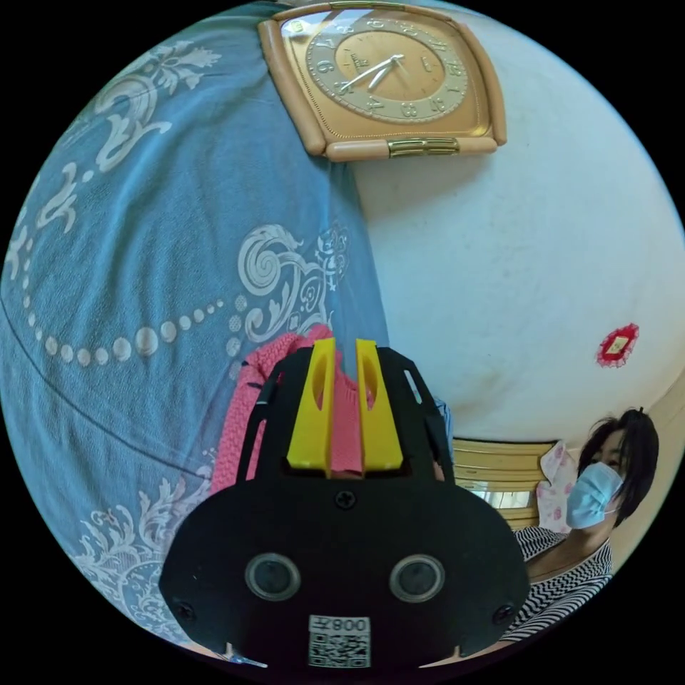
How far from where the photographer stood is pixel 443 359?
1.002 m

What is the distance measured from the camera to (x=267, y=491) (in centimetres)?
4.8

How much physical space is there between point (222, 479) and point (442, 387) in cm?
133.6

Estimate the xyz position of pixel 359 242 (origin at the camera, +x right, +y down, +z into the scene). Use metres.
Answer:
(0.046, -0.305, 0.528)

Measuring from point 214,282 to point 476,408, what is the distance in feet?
5.775

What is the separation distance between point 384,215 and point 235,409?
2.063 feet

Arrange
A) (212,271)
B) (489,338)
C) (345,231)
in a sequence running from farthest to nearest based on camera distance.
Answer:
(489,338) > (345,231) > (212,271)

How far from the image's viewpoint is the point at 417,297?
74.5 cm

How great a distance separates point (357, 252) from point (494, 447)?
2.638 m

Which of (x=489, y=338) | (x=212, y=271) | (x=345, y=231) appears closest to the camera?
(x=212, y=271)

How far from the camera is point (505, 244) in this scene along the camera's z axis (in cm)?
45.0

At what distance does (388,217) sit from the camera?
531 millimetres

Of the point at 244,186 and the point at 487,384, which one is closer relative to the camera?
the point at 244,186

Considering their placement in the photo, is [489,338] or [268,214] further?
[489,338]

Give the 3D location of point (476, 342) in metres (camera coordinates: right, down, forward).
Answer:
(0.625, -0.027, 0.825)

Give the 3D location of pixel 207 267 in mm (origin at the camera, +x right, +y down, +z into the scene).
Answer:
(-150, -88, 178)

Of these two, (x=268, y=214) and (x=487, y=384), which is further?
(x=487, y=384)

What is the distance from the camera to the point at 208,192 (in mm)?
149

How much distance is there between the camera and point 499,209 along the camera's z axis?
1.249 feet

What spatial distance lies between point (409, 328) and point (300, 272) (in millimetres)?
678

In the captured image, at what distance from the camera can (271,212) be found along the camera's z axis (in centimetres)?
24.2

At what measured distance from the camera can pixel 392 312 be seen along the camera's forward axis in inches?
33.09

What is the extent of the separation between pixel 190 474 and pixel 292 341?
0.735 ft
